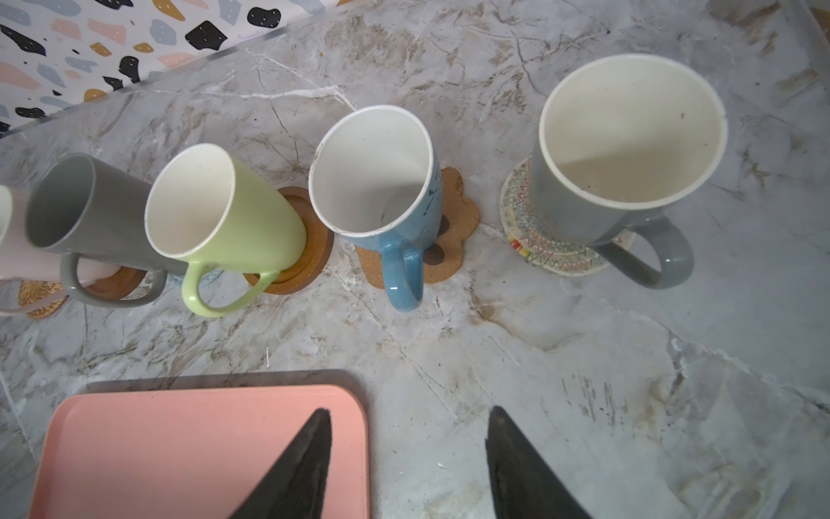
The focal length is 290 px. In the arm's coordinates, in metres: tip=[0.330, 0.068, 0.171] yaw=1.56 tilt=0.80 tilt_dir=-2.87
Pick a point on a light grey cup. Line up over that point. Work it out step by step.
Light grey cup: pixel (632, 125)
Spot straight below the gripper: (459, 380)
Gap right in the image ≈ 0.123 m
Gap up in the image ≈ 0.143 m
Image right, in the arm's axes = (cos(yaw), sin(yaw)) = (cos(1.56), sin(1.56)) = (0.011, 1.000)
Image up, in the arm's axes = (-sin(yaw), cos(yaw)) = (-1.000, 0.011)
Move = gap right × image right + gap up × image up = 0.123 × (0.011, 1.000) + 0.143 × (-1.000, 0.011) = (-0.142, 0.125) m
Target = tip + move = (0.330, 0.068) + (-0.142, 0.125) = (0.188, 0.193) m
Distance to move = √((-0.142)² + 0.125²) = 0.189 m
Lined up to begin with (within 0.02 m)? 0.189 ≥ 0.02, so no
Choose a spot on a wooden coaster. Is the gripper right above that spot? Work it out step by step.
Wooden coaster: pixel (459, 219)
Spot straight below the gripper: (459, 380)
Gap right in the image ≈ 0.010 m
Gap up in the image ≈ 0.127 m
Image right, in the arm's axes = (cos(yaw), sin(yaw)) = (cos(1.56), sin(1.56)) = (0.011, 1.000)
Image up, in the arm's axes = (-sin(yaw), cos(yaw)) = (-1.000, 0.011)
Move = gap right × image right + gap up × image up = 0.010 × (0.011, 1.000) + 0.127 × (-1.000, 0.011) = (-0.127, 0.011) m
Target = tip + move = (0.330, 0.068) + (-0.127, 0.011) = (0.203, 0.079) m
Distance to move = √((-0.127)² + 0.011²) = 0.127 m
Lined up (within 0.02 m)? 0.127 ≥ 0.02, so no
